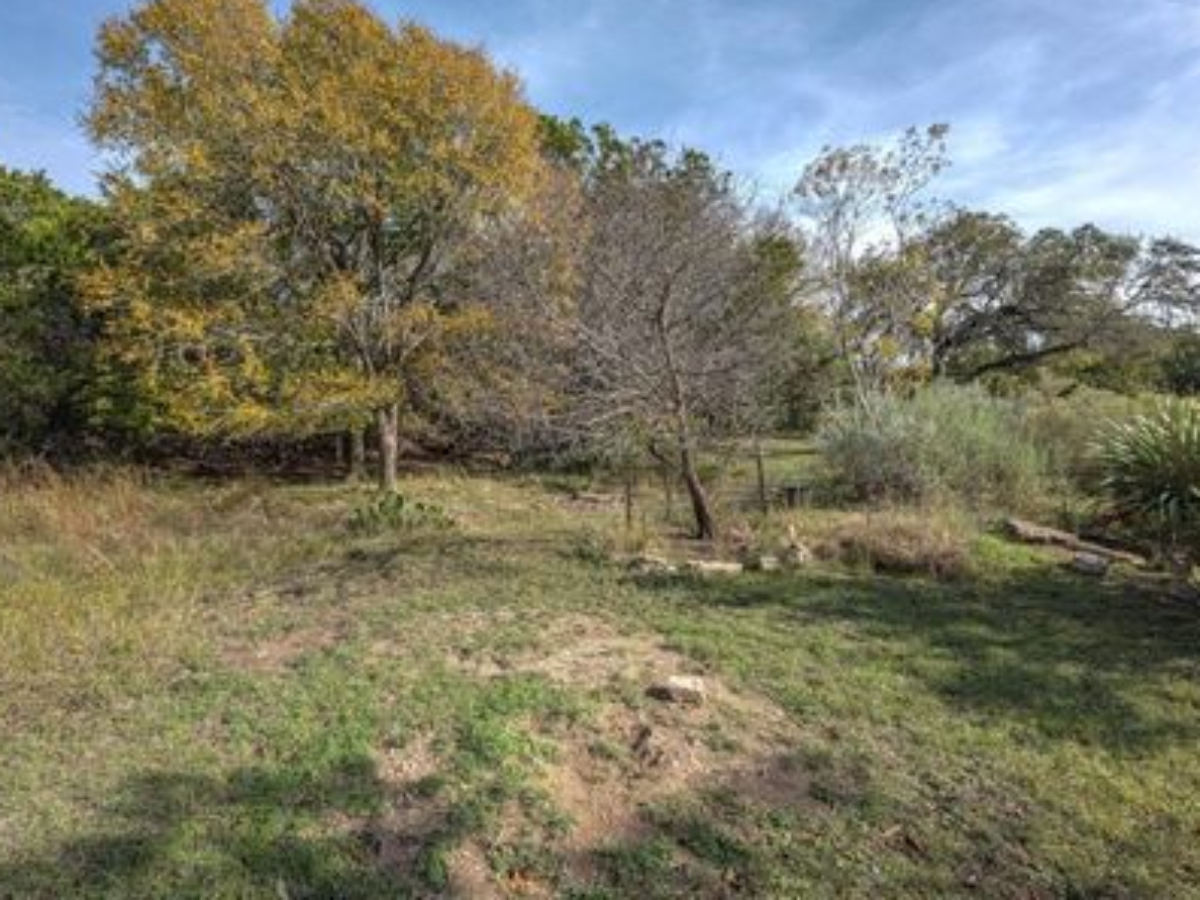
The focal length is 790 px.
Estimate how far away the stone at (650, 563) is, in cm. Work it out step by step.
Endpoints: (627, 564), (676, 564)
True size: about 35.1 cm
Apparent size = 676 - 627 = 49 px
Depth = focal length * true size / apparent size = 790 * 35.1 / 49 = 565.9 cm
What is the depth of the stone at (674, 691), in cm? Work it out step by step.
Endpoints: (647, 688), (709, 690)
True size: about 27.8 cm
Apparent size = sqrt((709 - 647)^2 + (690 - 688)^2) = 62 px
Depth = focal length * true size / apparent size = 790 * 27.8 / 62 = 354.2 cm
